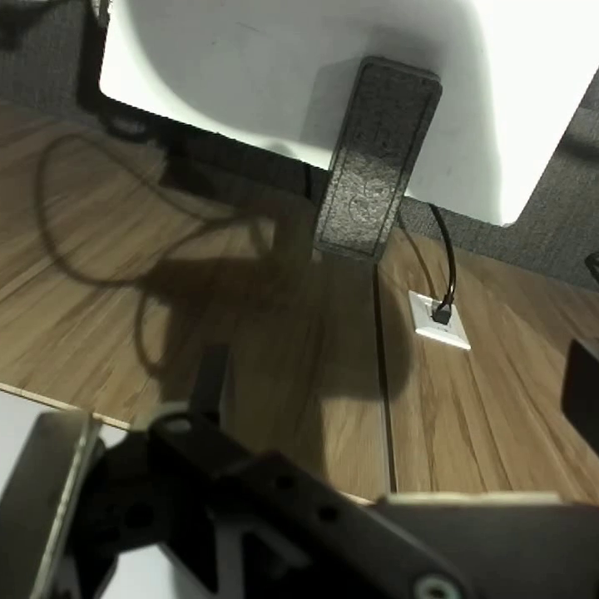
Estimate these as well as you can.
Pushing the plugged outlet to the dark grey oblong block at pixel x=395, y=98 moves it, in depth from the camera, closer
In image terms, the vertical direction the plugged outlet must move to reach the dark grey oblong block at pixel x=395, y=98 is up.
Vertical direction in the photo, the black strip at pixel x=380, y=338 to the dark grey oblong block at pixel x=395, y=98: up.
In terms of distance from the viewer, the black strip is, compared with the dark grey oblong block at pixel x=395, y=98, farther.
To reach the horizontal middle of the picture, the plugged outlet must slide left.
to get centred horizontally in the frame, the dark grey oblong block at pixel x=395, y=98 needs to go left.
